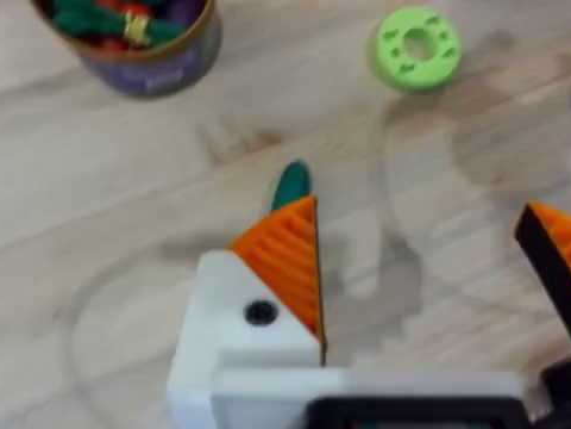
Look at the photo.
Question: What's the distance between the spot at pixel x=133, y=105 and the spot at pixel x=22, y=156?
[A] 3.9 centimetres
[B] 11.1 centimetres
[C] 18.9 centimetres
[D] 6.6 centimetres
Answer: [B]

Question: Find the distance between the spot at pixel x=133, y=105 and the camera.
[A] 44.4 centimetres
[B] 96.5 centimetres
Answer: [A]

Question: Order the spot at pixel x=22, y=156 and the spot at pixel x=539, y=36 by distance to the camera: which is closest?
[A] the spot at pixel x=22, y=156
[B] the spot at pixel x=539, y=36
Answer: [A]

